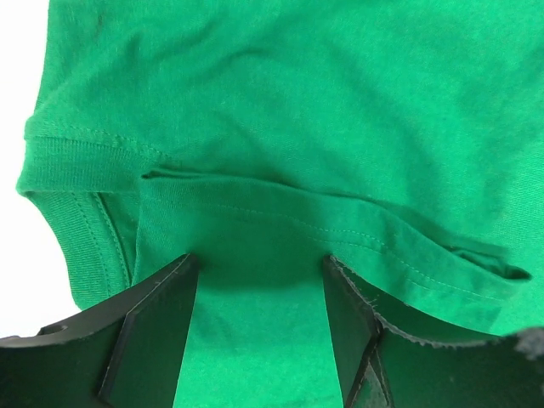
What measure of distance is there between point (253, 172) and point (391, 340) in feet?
0.283

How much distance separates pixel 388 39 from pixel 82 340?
4.95 inches

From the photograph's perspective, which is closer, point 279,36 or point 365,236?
point 279,36

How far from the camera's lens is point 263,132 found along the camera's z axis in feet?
0.420

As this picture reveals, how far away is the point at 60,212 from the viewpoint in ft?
0.436

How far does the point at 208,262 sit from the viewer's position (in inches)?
5.75

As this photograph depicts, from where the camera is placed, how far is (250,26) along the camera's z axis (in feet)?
0.373

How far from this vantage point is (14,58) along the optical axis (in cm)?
11.7

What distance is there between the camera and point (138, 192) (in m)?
0.134

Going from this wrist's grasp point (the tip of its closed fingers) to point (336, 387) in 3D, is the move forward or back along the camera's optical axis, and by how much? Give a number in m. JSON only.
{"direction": "forward", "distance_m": 0.031}

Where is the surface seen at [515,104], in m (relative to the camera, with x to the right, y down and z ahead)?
(0.091, -0.039, 0.126)

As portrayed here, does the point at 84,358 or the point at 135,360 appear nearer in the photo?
the point at 84,358

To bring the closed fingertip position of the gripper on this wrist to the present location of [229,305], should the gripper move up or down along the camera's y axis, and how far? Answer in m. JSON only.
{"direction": "down", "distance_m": 0.022}

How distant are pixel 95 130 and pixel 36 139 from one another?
19 millimetres

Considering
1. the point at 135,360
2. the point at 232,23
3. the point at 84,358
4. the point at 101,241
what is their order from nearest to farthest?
the point at 84,358
the point at 135,360
the point at 232,23
the point at 101,241

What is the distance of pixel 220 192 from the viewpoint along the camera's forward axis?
13.5cm

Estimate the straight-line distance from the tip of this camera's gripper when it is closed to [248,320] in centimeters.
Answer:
3.3

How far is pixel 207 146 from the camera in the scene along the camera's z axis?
0.424ft

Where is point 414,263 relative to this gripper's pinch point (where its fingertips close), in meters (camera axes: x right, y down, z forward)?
(0.070, 0.001, 0.002)

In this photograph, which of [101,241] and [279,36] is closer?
[279,36]

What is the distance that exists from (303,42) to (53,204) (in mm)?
115

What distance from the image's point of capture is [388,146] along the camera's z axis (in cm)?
13.1

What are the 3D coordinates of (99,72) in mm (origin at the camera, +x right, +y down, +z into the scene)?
(-63, -47, 115)

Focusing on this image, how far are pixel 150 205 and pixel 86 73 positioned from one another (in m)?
0.052

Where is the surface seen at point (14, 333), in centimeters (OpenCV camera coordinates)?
(-13.3, 6.4, 16.6)

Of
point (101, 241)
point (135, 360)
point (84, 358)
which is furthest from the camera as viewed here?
point (101, 241)

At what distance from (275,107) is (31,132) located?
8.6 cm
